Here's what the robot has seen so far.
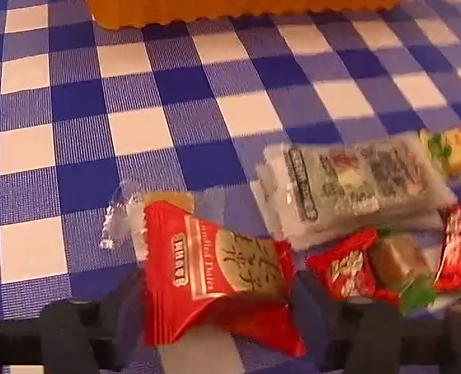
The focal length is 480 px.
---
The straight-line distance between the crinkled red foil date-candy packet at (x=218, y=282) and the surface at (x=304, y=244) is 5.2 cm.
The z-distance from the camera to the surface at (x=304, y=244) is 18.7 cm.
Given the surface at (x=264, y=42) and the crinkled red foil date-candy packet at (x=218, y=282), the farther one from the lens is the surface at (x=264, y=42).
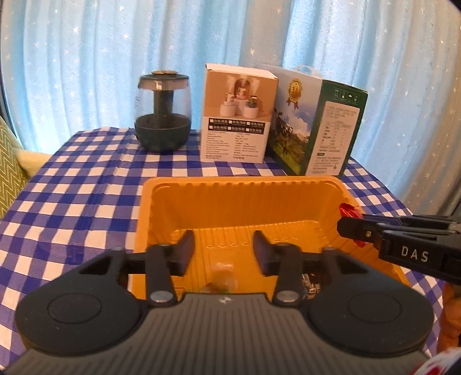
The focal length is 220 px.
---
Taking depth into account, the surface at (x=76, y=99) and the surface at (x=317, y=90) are 84.6 cm apart.
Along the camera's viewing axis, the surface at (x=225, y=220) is 28.0 cm out.
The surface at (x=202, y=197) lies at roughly 25.9 cm from the camera.
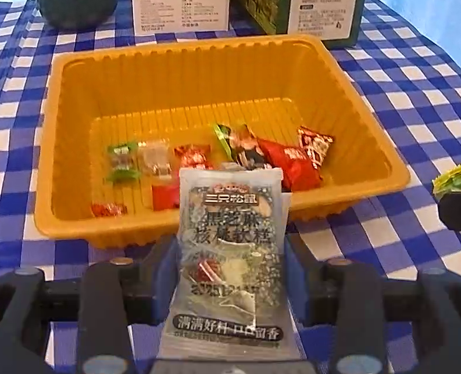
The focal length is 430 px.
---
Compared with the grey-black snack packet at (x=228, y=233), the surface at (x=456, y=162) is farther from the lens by 26.6 cm.
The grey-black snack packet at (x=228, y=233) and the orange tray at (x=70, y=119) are 26.7 cm apart.
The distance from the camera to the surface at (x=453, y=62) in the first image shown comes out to 29.4 cm.
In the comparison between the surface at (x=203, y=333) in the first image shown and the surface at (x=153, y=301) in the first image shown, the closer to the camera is the surface at (x=153, y=301) in the first image shown.
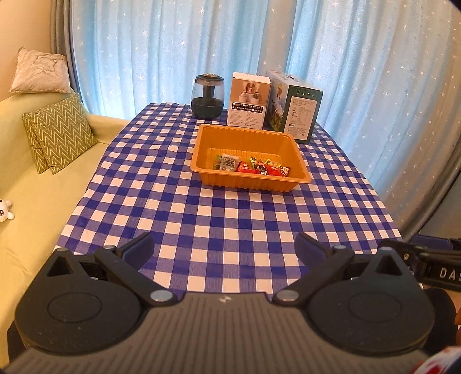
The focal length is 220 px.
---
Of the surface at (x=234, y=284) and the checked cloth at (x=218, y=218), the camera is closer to the surface at (x=234, y=284).
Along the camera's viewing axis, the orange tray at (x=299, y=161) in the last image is 52.1 cm out.
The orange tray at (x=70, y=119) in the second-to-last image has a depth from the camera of 36.6 cm.
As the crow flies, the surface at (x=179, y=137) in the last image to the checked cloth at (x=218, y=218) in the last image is 33.9 cm.
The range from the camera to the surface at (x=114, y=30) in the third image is 57.3 cm.
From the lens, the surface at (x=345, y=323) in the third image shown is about 7.6 cm away.
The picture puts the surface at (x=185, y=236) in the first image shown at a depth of 15.7 cm.
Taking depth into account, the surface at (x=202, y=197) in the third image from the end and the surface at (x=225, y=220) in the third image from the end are 4.6 cm apart.
